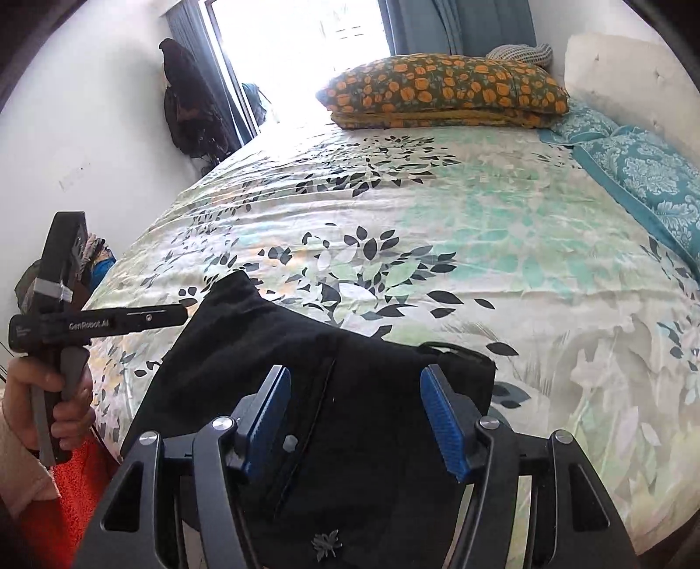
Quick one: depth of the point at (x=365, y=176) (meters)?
Roughly 0.566 meters.
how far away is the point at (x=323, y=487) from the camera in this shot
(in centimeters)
Roughly 13.8 centimeters.
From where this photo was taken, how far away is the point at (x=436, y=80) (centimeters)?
Roughly 64.6 centimeters.
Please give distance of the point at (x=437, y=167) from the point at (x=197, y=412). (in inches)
Roughly 24.9 inches.
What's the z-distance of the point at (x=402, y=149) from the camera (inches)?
Roughly 26.3 inches.
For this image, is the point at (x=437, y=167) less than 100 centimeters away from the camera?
Yes.
